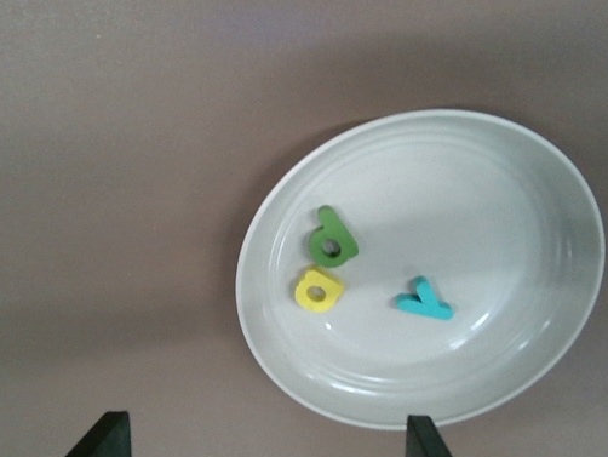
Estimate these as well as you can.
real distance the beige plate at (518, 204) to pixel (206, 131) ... 16.9 centimetres.
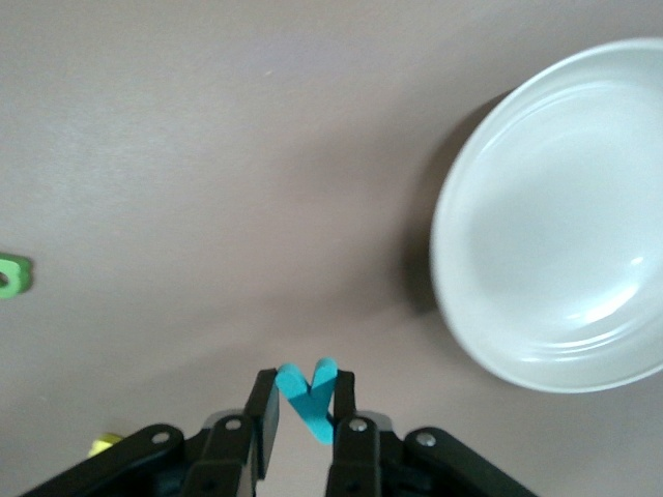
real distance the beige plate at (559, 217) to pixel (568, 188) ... 1.7 centimetres.
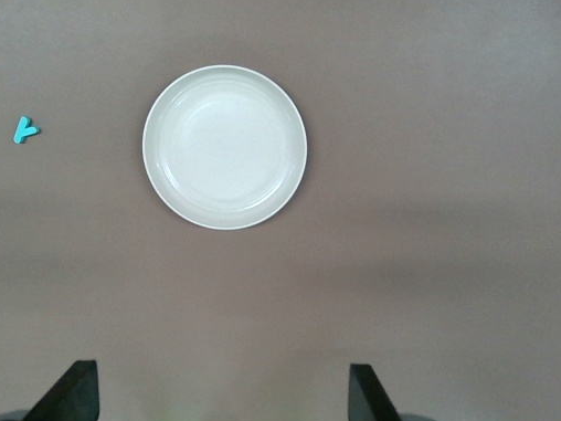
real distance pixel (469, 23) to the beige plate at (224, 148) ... 32.6 centimetres.
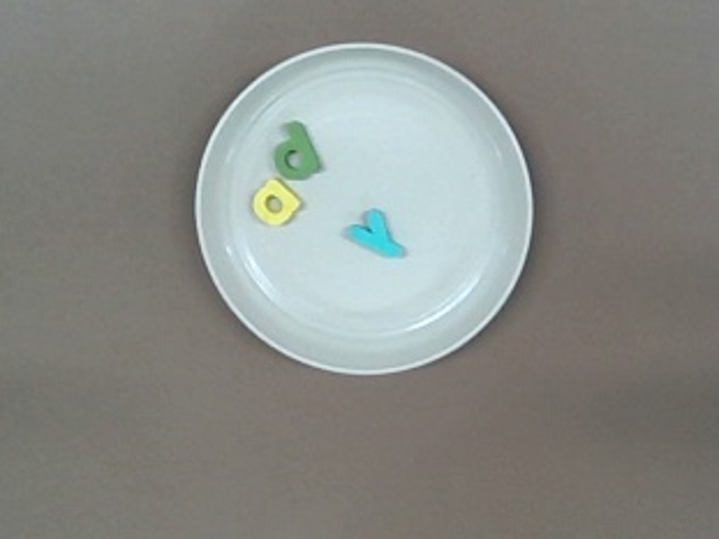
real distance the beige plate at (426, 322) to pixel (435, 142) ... 11.1 centimetres.
